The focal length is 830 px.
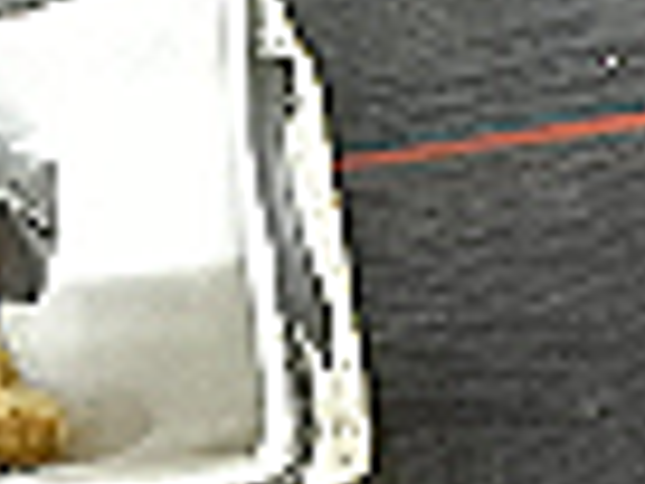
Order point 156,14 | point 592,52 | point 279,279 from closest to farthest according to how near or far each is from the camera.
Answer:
1. point 279,279
2. point 156,14
3. point 592,52

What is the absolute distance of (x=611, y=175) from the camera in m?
0.530

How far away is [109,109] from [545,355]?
0.321 metres

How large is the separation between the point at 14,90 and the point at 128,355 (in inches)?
7.67

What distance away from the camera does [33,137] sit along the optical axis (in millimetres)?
593

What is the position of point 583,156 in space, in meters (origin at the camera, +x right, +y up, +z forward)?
(0.149, 0.051, 0.537)

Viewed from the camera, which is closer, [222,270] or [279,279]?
[279,279]

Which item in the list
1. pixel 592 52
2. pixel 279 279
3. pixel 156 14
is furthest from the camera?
pixel 592 52

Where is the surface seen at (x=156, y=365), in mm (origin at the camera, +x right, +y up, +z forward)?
(-110, -82, 542)

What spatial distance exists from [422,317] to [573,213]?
10.6cm

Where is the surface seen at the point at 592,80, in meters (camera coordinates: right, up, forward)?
(0.157, 0.098, 0.545)

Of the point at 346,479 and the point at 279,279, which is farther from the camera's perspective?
the point at 346,479

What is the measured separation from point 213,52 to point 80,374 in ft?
0.776

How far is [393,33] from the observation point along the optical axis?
0.579m

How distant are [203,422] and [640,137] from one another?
308 millimetres

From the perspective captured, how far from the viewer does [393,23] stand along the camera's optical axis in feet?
1.903

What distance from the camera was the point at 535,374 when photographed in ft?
1.689

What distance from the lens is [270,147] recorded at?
386 millimetres

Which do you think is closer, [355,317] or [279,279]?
[279,279]

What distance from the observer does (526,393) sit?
0.514 m

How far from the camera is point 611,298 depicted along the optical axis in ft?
1.692

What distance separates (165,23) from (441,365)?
26.0cm

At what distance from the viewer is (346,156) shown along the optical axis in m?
0.568
